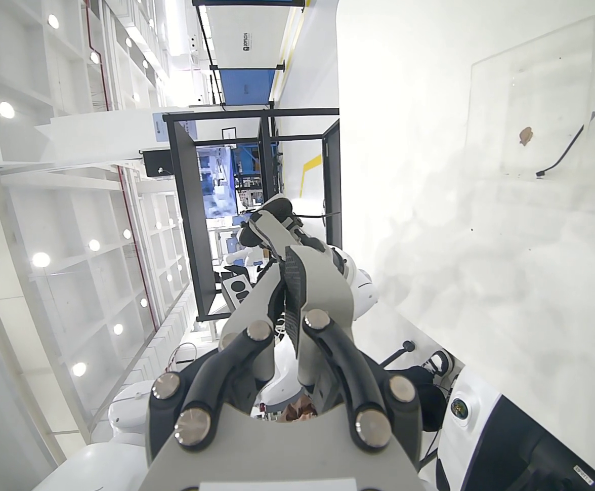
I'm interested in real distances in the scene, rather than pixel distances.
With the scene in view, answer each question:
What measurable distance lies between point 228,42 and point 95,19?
8.284 feet

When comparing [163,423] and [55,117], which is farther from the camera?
[55,117]

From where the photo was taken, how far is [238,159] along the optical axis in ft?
13.678

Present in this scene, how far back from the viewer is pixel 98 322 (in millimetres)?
3445

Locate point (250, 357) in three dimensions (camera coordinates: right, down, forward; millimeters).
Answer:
(-15, 35, 75)

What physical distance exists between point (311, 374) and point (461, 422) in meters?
0.670

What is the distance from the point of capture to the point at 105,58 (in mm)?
3419

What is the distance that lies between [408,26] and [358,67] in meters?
0.149

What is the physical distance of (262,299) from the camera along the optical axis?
0.103 meters

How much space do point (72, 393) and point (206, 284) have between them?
331.9 cm

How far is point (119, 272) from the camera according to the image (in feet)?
13.242

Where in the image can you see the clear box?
[533,74]

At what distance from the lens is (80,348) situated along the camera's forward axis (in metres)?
3.069

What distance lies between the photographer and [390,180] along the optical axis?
402 millimetres

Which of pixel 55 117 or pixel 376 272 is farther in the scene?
pixel 55 117

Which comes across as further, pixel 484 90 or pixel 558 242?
pixel 484 90

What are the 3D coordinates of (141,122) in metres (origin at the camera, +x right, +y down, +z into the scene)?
(-1.890, -1.479, 2.849)

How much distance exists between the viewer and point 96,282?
3.512 m
